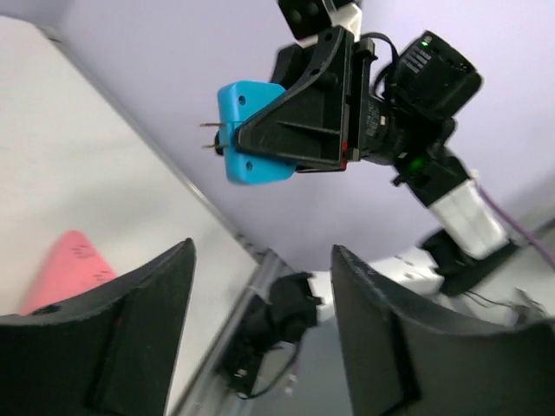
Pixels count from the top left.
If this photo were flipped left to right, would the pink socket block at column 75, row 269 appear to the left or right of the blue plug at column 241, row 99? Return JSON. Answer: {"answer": "right"}
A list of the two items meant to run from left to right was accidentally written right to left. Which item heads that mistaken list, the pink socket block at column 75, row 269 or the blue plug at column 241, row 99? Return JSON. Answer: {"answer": "the blue plug"}
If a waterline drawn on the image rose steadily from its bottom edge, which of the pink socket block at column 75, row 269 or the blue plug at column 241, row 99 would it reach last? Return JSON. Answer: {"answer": "the blue plug"}
